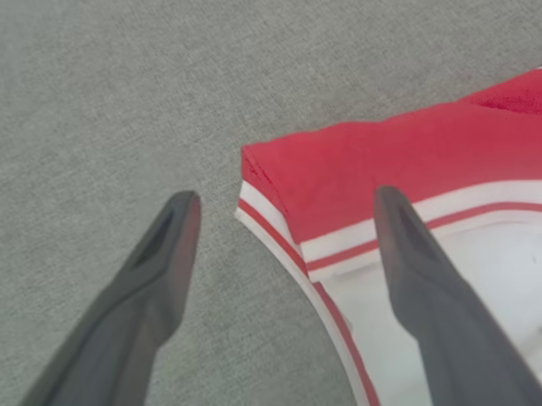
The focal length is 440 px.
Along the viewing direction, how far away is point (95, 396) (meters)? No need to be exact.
0.07 meters

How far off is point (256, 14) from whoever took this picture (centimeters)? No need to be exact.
24 centimeters

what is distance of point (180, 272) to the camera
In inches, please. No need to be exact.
4 inches

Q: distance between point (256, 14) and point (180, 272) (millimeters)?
189 millimeters

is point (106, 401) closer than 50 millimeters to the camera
no

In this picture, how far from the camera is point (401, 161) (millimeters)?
193 millimeters

